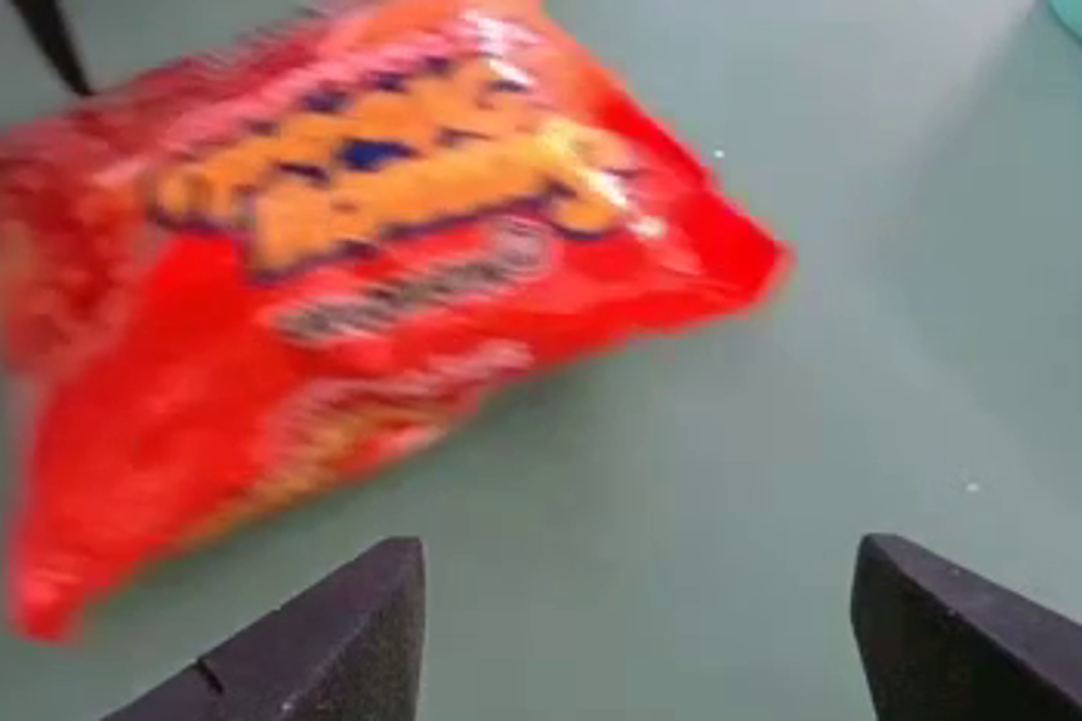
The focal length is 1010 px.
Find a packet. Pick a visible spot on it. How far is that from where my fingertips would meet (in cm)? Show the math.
Where the fingertips would meet: pixel (667, 598), depth ≈ 10.9 cm
Packet: pixel (362, 241), depth ≈ 16.7 cm
Forward = object depth - fingertip depth = 16.7 - 10.9 = 5.8 cm
Right of the fingertips ≈ -4.5 cm
Down from the fingertips ≈ -4.9 cm
Total distance = sqrt(forward^2 + right^2 + down^2) = sqrt(5.8^2 + (-4.5)^2 + (-4.9)^2) = 8.8 cm
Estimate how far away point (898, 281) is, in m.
0.23
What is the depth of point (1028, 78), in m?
0.26
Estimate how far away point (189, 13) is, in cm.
26.7
